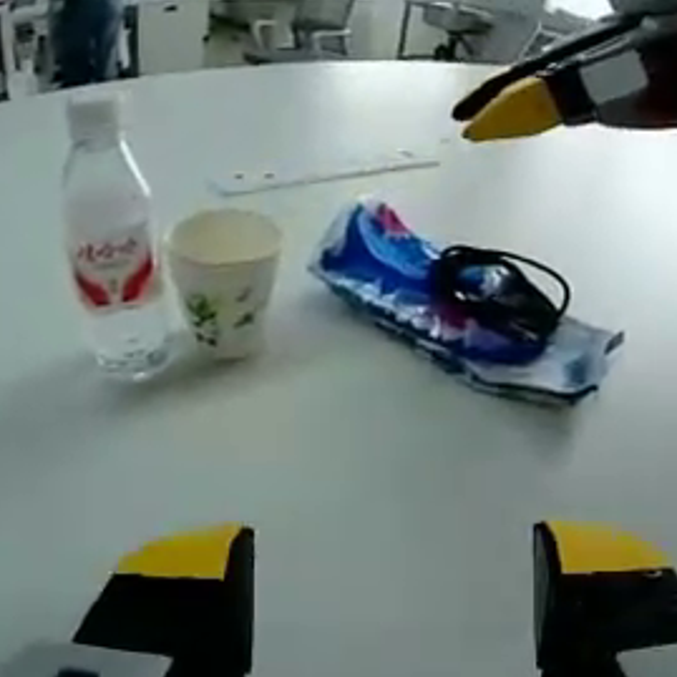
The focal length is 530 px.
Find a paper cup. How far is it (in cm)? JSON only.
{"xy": [220, 313], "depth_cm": 30.6}
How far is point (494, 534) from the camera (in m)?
0.253
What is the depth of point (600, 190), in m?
0.693
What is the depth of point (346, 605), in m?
0.212
